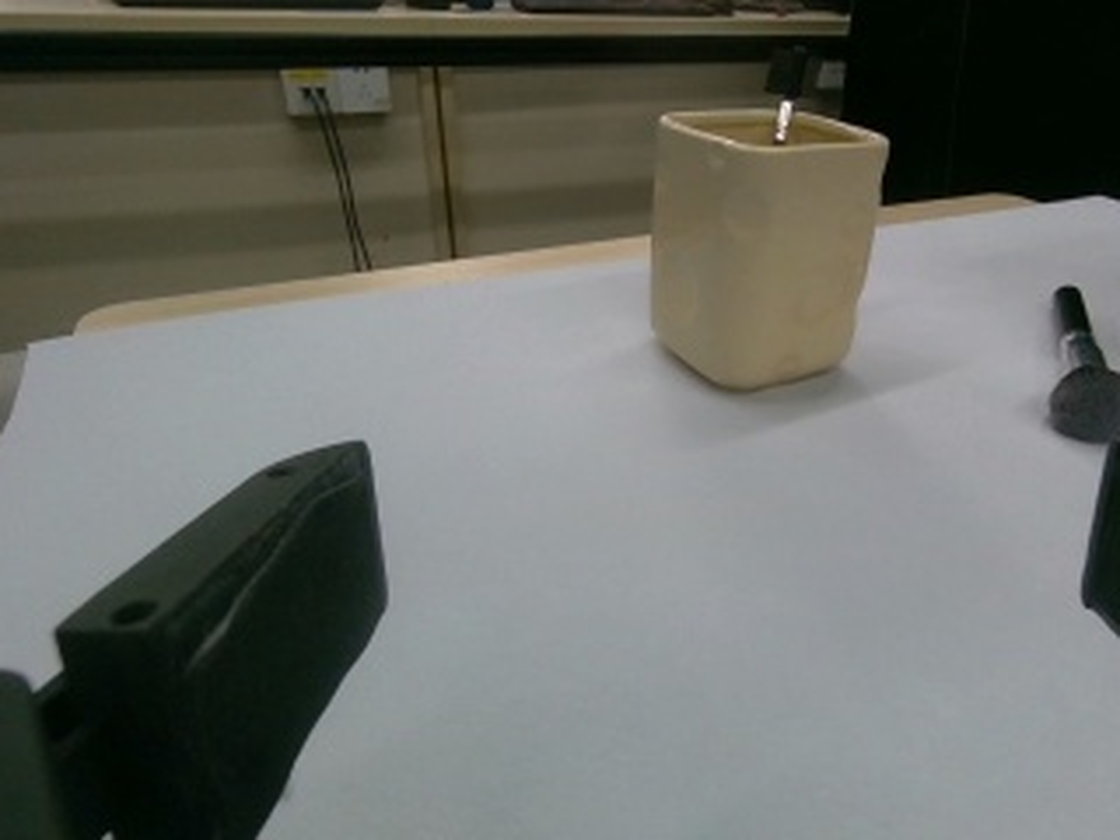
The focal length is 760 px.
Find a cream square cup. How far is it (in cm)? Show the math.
Pixel: (764, 208)
Opposite edges: (750, 385), (773, 138)
Span in the image = √((773 − 750)² + (385 − 138)²) = 248 px
Physical span ≈ 10.5 cm
Distance = focal length × physical span ÷ span in the image = 760 × 10.5 ÷ 248 = 32.2 cm
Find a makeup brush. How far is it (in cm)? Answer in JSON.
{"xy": [1093, 397], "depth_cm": 32.0}
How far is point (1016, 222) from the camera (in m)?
0.607
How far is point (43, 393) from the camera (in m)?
0.324
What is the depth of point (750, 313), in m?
0.321
